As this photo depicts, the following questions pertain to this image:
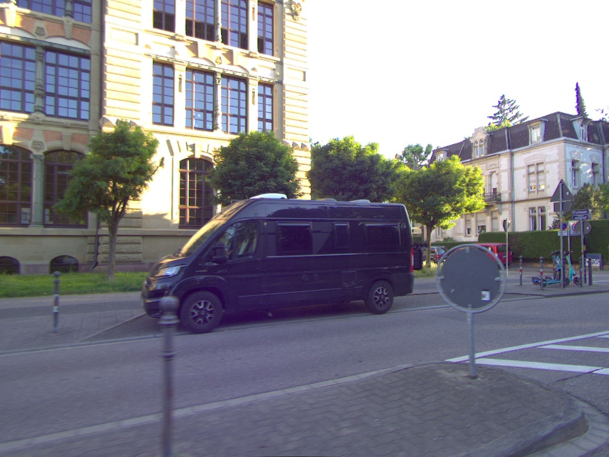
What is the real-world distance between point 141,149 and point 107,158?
42.4 inches

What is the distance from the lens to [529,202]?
3548 centimetres

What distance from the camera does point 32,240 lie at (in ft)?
53.8

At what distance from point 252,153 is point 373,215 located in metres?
6.65

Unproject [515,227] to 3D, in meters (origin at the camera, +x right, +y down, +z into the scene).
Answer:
(20.46, -0.12, 36.65)

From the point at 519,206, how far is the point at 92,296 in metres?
37.4

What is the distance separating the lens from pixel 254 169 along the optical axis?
13.6m

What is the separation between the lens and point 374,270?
8525 mm

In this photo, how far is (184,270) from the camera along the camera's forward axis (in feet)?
21.8

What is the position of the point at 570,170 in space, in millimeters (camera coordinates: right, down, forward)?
(23987, -5060, 34226)

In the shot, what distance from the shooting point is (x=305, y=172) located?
1803 centimetres

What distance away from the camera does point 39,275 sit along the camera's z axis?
44.5 ft

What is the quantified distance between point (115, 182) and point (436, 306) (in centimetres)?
1047

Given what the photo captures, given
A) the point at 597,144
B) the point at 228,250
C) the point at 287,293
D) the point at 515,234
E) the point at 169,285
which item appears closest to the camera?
the point at 169,285

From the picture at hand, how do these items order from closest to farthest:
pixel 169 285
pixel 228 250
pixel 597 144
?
1. pixel 169 285
2. pixel 228 250
3. pixel 597 144

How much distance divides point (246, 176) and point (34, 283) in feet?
24.6

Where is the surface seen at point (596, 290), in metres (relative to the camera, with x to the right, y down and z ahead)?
(9.54, 1.93, 12.39)

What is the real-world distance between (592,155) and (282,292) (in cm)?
3998

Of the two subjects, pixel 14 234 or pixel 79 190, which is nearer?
pixel 79 190

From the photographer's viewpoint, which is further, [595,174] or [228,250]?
[595,174]

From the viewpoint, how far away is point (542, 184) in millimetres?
34376

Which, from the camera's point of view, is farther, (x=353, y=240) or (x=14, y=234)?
(x=14, y=234)

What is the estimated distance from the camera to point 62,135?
1703cm
